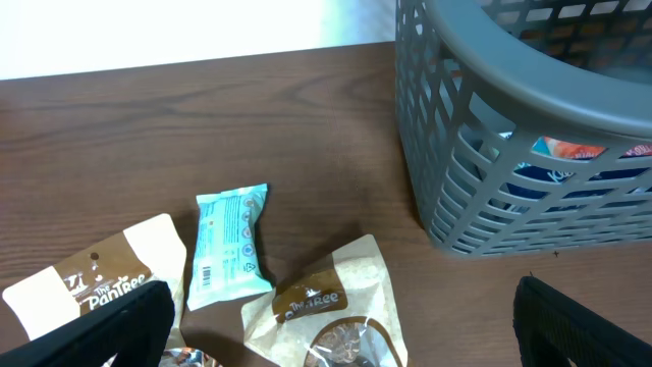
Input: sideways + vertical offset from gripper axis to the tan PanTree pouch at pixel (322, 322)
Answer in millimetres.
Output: 4mm left, 162mm down.
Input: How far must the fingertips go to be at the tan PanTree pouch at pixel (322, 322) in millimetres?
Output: About 211mm.
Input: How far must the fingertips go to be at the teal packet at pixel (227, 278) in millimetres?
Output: About 259mm.
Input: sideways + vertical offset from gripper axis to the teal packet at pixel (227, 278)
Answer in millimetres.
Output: 99mm left, 156mm down.
